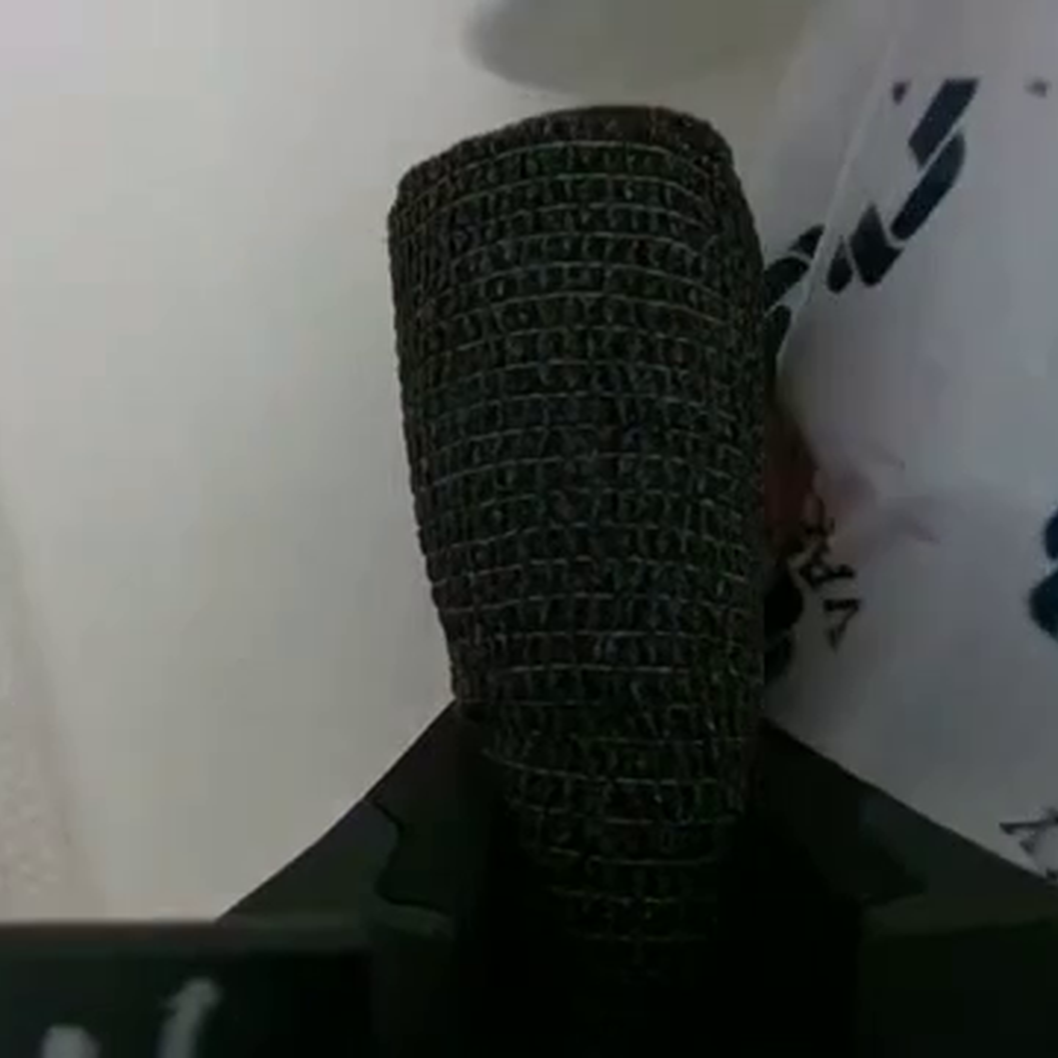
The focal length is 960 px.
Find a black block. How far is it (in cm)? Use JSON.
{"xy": [577, 504], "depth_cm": 7.7}
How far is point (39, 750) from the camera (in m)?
0.162
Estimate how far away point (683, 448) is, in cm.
7.8
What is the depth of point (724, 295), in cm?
8.2
